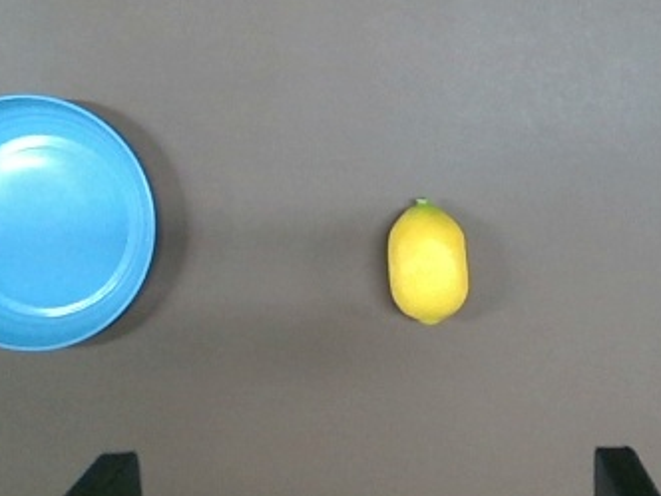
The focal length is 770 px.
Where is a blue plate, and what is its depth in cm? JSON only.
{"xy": [28, 220], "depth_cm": 60.5}
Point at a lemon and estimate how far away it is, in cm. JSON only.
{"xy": [431, 261], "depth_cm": 54.3}
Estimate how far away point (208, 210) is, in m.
0.610
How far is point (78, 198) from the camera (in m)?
0.604
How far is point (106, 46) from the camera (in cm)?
60.5
